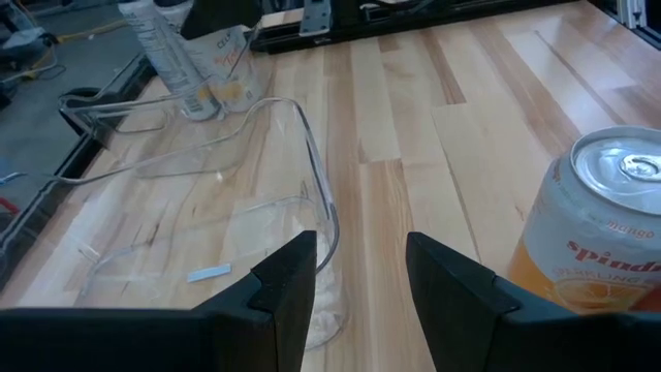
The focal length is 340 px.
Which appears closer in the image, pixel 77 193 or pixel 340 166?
pixel 340 166

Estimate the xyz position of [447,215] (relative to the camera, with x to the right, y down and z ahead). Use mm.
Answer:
(100, 22, 291)

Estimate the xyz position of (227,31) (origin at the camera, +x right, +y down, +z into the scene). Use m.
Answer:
(-0.132, -0.198, 0.414)

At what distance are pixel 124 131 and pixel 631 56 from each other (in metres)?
0.69

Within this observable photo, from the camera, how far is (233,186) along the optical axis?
0.37m

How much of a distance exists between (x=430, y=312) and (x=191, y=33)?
14.04 inches

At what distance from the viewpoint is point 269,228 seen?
0.32 m

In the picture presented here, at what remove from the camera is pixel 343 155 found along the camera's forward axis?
37.6 centimetres

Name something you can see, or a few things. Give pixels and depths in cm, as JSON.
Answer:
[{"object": "orange can", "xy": [609, 227], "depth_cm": 14.3}]

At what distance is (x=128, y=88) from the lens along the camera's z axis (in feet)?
1.73

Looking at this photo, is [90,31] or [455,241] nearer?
[455,241]

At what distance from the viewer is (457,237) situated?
0.28 m

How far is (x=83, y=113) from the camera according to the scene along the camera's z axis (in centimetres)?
43.8

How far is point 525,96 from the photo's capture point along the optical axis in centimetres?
39.6

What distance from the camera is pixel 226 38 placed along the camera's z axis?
41.6 cm

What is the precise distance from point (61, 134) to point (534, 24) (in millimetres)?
2842

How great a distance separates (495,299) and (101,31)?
487.5cm

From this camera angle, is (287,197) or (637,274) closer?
(637,274)
